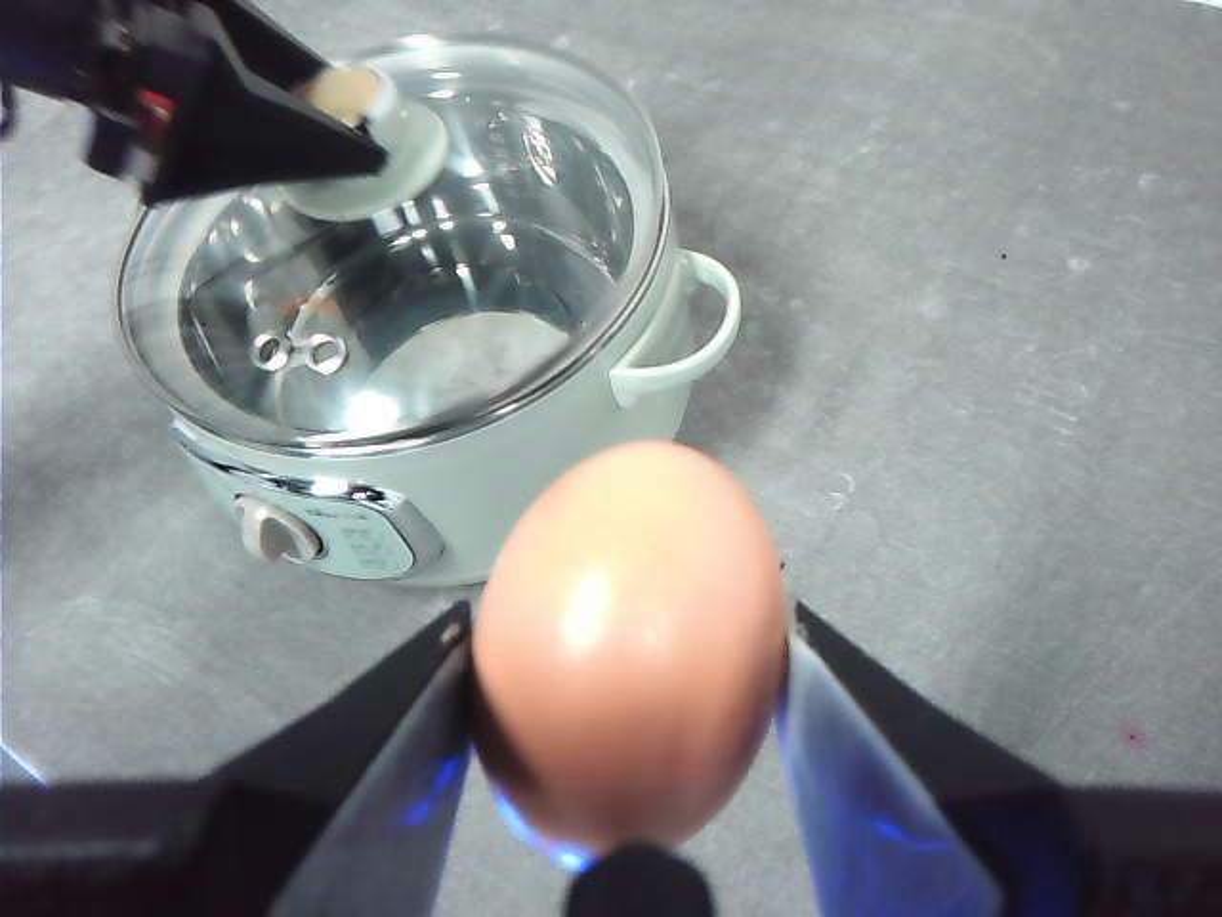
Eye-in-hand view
Once the image is turned upside down by a half-turn rotation, is the lid on the right or left of the egg at (631, 639)?
right
Which side of the image is free of the knob, left or right?
right
After flipping this image so top swaps with bottom, is the lid on the right or left?
left
If the knob is going to bump into the egg at (631, 639) by moving sideways, it has to move which way in the picture, left or right?
right
